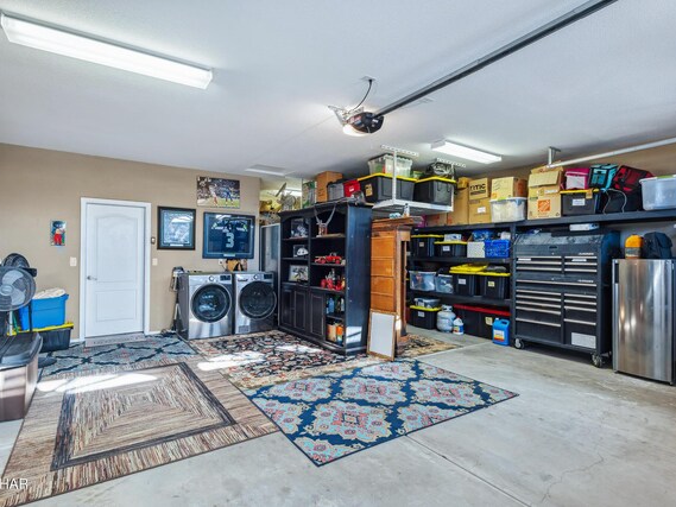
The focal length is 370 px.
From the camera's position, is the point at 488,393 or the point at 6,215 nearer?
the point at 488,393

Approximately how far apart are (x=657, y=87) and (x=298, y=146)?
12.0ft

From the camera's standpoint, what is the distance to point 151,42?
2505mm

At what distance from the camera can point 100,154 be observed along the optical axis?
531 centimetres

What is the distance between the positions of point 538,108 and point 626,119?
1.08 metres

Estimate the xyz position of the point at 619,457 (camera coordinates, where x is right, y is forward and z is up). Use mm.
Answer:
(1816, 2459, -1323)

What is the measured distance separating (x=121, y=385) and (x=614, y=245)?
19.5 feet

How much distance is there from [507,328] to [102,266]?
6.09 meters

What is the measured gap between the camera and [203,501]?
190cm

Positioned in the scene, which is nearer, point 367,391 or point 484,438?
point 484,438

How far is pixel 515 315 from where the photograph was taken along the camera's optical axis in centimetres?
532

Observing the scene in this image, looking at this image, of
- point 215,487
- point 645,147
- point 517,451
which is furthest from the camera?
point 645,147

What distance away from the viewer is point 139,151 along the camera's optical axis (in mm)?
5106

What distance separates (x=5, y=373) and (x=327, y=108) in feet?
11.5

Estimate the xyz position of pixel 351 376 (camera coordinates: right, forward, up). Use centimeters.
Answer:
(13, 387, -130)

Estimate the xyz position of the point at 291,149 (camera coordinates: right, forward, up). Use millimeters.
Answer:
(-642, 5021, 1431)

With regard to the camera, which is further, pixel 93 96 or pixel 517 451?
pixel 93 96

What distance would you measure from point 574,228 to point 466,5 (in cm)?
379

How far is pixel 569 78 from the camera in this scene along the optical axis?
3076 millimetres

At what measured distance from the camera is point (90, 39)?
94.6 inches

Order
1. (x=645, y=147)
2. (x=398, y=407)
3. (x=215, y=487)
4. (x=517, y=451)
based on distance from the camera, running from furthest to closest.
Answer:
(x=645, y=147), (x=398, y=407), (x=517, y=451), (x=215, y=487)

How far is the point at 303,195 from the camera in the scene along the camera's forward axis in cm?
700

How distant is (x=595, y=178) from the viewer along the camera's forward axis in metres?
4.70
